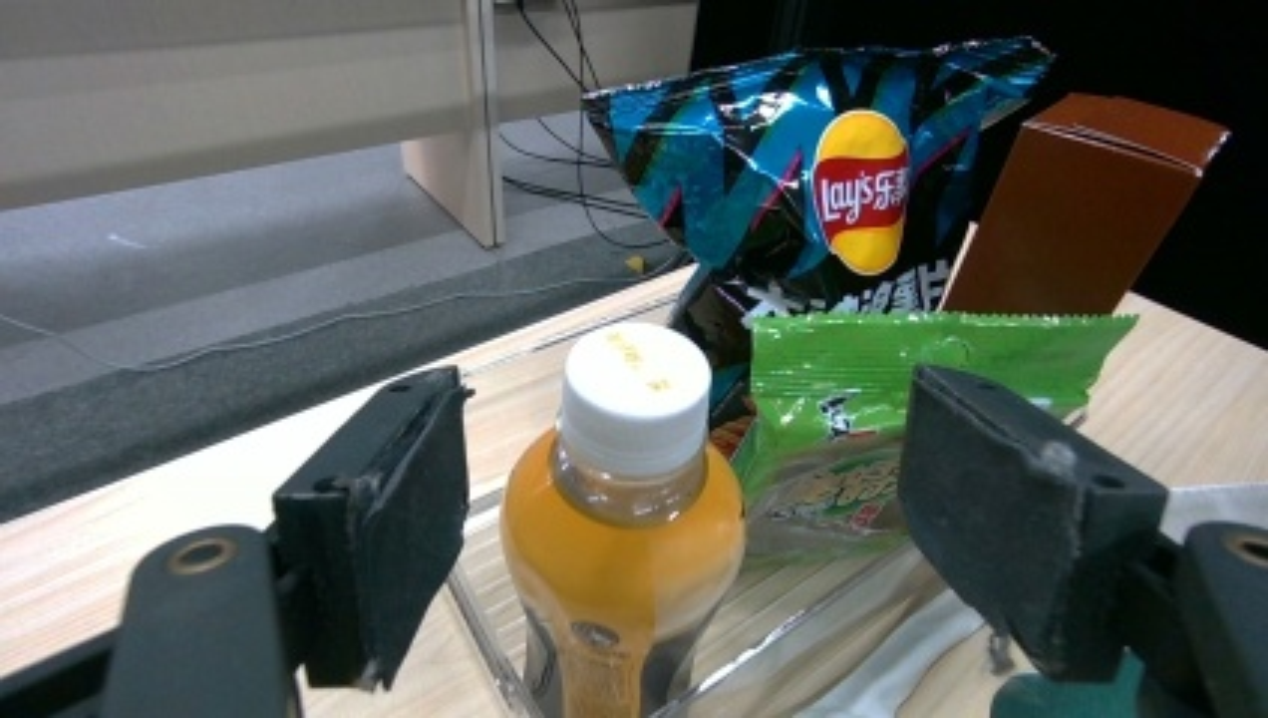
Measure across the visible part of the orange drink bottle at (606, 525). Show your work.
Actual size ≈ 5.5 cm
Opposite edges: (505, 544), (740, 500)
Apparent size = sqrt((740 - 505)^2 + (544 - 500)^2) = 239 px
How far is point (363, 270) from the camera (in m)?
1.615
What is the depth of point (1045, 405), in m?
0.193
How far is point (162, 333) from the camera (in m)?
1.373
